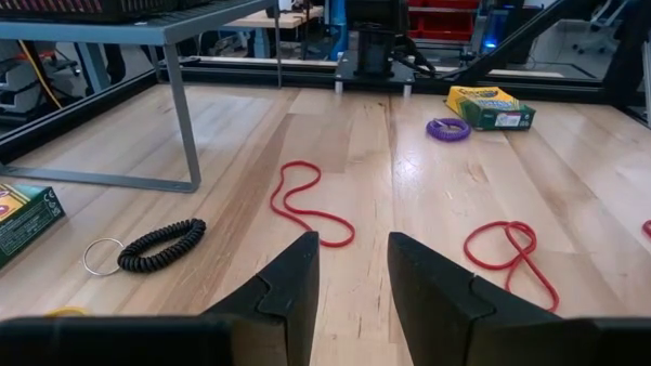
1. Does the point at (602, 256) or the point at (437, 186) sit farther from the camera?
point at (437, 186)
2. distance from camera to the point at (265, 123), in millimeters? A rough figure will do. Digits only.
446
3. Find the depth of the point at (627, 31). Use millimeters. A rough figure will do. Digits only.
485
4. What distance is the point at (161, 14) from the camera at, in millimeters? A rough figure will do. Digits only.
291
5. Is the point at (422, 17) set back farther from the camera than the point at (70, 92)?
yep
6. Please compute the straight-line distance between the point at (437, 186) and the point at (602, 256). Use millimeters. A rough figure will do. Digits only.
132
